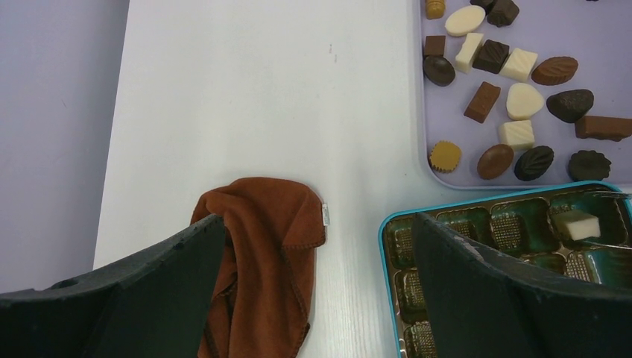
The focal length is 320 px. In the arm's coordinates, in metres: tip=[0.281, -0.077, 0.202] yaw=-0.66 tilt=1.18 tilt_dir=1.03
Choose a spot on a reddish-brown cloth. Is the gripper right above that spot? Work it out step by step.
Reddish-brown cloth: at (268, 208)
Where the gripper would land: (369, 247)
Offset right in the picture ≈ -0.109 m
Offset up in the picture ≈ 0.046 m
Picture right, in the arm's axes = (cos(yaw), sin(yaw)) = (cos(-0.66), sin(-0.66)) = (0.790, -0.613)
Picture up, in the arm's axes = (-sin(yaw), cos(yaw)) = (0.613, 0.790)
Move = offset right × picture right + offset up × picture up = -0.109 × (0.790, -0.613) + 0.046 × (0.613, 0.790) = (-0.058, 0.103) m
Target = tip + move = (0.281, -0.077) + (-0.058, 0.103) = (0.223, 0.026) m
Length of the move = √((-0.058)² + 0.103²) = 0.118 m
Lined up (within 0.02 m)? 0.118 ≥ 0.02, so no
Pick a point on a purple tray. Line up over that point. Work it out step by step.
Purple tray: at (580, 29)
Where the gripper would land: (369, 247)
Offset right in the picture ≈ 0.219 m
Offset up in the picture ≈ 0.204 m
Picture right, in the arm's axes = (cos(yaw), sin(yaw)) = (cos(-0.66), sin(-0.66)) = (0.790, -0.613)
Picture up, in the arm's axes = (-sin(yaw), cos(yaw)) = (0.613, 0.790)
Move = offset right × picture right + offset up × picture up = 0.219 × (0.790, -0.613) + 0.204 × (0.613, 0.790) = (0.298, 0.027) m
Target = tip + move = (0.281, -0.077) + (0.298, 0.027) = (0.579, -0.050) m
Length of the move = √(0.298² + 0.027²) = 0.299 m
Lined up already (within 0.02 m)? 0.299 ≥ 0.02, so no
